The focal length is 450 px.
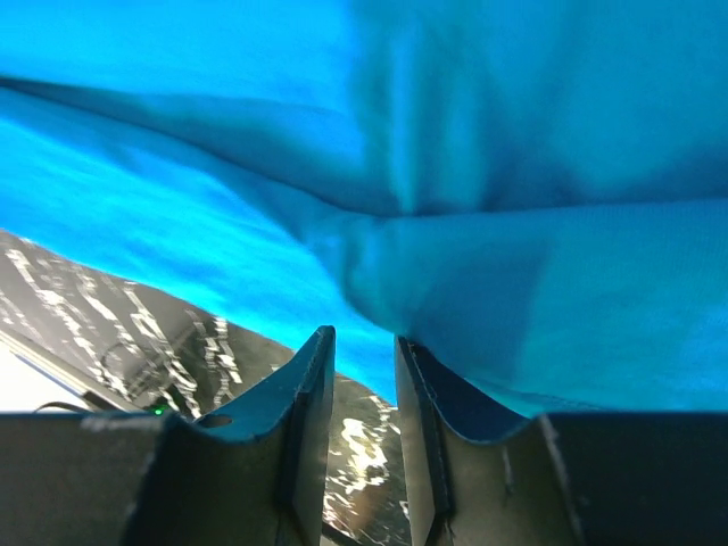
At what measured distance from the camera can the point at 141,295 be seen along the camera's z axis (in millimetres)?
269

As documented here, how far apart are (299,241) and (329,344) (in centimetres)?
3.5

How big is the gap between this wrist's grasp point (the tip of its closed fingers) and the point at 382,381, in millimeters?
34

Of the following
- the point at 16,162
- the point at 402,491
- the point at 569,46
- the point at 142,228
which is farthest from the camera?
the point at 402,491

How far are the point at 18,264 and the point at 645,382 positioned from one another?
43.2 centimetres

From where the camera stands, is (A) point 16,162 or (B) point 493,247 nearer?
(B) point 493,247

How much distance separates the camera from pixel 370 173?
121 mm

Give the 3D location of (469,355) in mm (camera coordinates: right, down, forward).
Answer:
(28, 21, 122)

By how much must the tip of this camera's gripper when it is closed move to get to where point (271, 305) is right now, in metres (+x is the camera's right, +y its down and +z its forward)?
(-0.038, -0.008, 0.033)

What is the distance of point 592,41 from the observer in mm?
76

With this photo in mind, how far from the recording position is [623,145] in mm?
82

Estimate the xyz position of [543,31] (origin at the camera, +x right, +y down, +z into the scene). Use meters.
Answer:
(0.031, -0.044, 0.079)

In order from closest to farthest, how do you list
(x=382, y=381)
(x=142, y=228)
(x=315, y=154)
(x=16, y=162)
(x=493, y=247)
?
(x=493, y=247), (x=315, y=154), (x=382, y=381), (x=142, y=228), (x=16, y=162)

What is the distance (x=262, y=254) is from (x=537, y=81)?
0.113 metres

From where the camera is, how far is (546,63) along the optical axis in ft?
0.268

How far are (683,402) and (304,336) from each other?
12.9 centimetres

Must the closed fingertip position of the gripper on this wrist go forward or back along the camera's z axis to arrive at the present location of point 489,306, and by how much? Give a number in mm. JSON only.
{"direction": "back", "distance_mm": 40}

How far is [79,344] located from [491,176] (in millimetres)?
447

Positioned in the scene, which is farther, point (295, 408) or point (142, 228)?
point (142, 228)

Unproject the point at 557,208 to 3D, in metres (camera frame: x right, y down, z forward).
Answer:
(0.039, -0.014, 0.091)

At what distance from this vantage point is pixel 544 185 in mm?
95

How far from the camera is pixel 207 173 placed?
144mm

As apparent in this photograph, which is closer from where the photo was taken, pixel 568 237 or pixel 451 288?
pixel 568 237

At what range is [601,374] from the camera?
0.103 metres

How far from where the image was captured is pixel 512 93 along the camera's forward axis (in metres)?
0.090

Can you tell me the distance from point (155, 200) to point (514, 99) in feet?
0.468

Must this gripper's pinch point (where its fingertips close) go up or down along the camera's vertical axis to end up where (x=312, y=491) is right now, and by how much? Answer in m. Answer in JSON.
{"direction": "down", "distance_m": 0.025}
